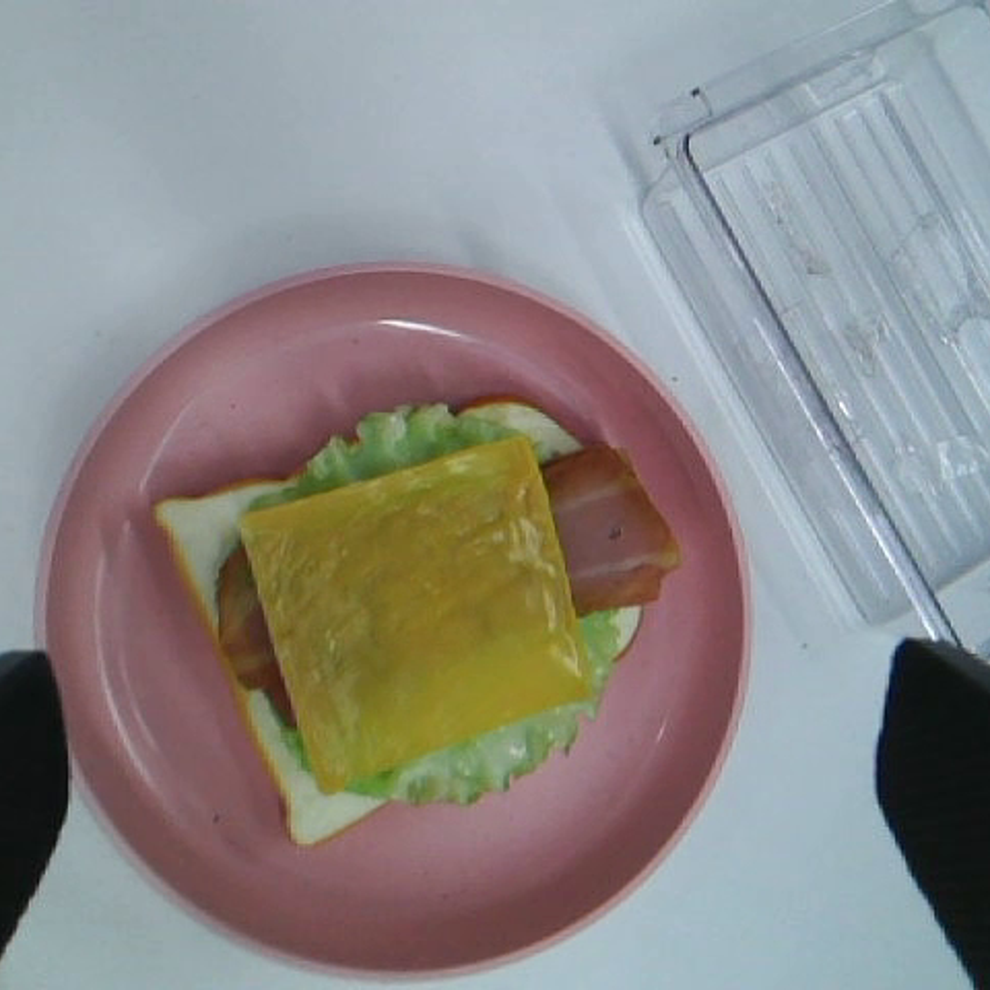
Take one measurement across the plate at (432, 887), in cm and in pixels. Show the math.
Real span ≈ 20.7 cm
Edges: (38, 619), (745, 619)
Span in pixels = 745 - 38 = 707 px
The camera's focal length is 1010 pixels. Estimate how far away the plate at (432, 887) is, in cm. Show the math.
Depth = focal length · real span / span in pixels = 1010 · 20.7 / 707 = 29.6 cm
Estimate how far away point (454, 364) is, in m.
0.33
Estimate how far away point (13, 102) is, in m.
0.32
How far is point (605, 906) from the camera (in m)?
0.30
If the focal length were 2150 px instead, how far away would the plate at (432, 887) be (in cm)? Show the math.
Depth = focal length · real span / span in pixels = 2150 · 20.7 / 707 = 62.9 cm
